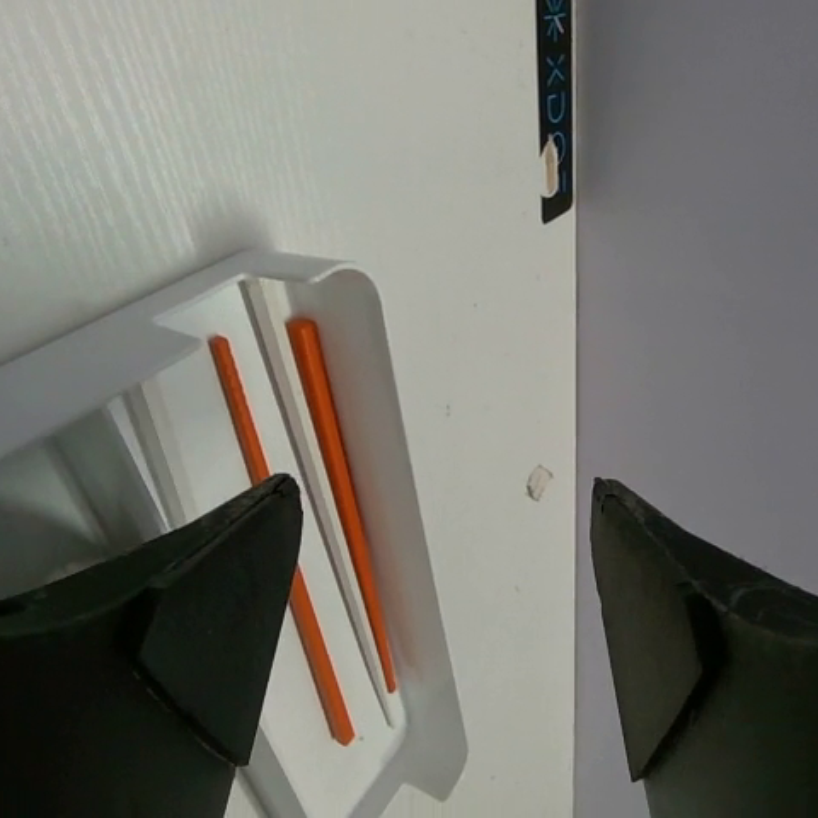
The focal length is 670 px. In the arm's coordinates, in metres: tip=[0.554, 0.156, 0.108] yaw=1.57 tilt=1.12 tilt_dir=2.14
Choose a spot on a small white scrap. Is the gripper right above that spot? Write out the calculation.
Small white scrap: at (537, 486)
Spot straight below the gripper: (199, 420)
Gap right in the image ≈ 0.220 m
Gap up in the image ≈ -0.119 m
Image right, in the arm's axes = (cos(yaw), sin(yaw)) = (cos(1.57), sin(1.57)) = (0.001, 1.000)
Image up, in the arm's axes = (-sin(yaw), cos(yaw)) = (-1.000, 0.001)
Move = gap right × image right + gap up × image up = 0.220 × (0.001, 1.000) + (-0.119) × (-1.000, 0.001) = (0.119, 0.220) m
Target = tip + move = (0.554, 0.156) + (0.119, 0.220) = (0.673, 0.376) m
Distance to move = √(0.119² + 0.220²) = 0.250 m
Lined up (within 0.02 m)? 0.250 ≥ 0.02, so no
